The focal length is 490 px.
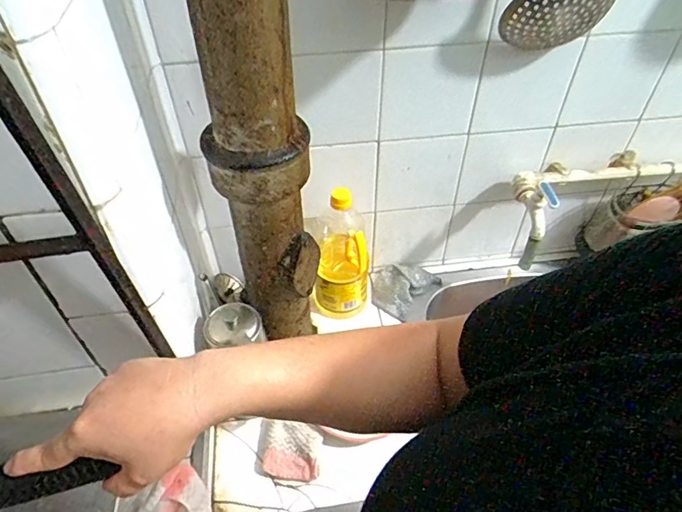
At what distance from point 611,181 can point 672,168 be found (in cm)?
9.7

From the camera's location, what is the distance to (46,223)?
18.31 inches

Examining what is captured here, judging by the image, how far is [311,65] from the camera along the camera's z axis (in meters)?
0.720

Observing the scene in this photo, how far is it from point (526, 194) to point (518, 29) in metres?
0.288

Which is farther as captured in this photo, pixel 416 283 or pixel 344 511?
pixel 416 283

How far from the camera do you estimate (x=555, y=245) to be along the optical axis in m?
1.061

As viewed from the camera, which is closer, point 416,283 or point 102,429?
point 102,429

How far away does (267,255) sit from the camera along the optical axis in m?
0.711

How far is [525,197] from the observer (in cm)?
84.9

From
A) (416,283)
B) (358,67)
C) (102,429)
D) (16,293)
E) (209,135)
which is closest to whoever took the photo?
(102,429)

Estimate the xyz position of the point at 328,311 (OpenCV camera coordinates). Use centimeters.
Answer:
(-2.5, 11.2, 98.2)

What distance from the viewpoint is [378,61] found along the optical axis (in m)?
0.709

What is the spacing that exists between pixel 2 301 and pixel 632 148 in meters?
0.992

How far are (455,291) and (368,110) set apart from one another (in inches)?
16.78

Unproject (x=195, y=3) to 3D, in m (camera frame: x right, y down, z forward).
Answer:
(-0.140, -0.242, 0.470)

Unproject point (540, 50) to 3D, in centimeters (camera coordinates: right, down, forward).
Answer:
(27.9, -28.7, 68.6)

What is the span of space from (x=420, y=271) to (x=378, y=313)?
0.128 meters

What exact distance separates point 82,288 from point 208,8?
320mm

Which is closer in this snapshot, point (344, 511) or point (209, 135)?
point (209, 135)

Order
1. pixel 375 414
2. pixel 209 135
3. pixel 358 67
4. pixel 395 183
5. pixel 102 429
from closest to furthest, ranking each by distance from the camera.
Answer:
pixel 102 429 → pixel 375 414 → pixel 209 135 → pixel 358 67 → pixel 395 183

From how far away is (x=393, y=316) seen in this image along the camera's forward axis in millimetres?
995

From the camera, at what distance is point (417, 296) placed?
999mm

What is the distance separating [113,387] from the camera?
0.349 m
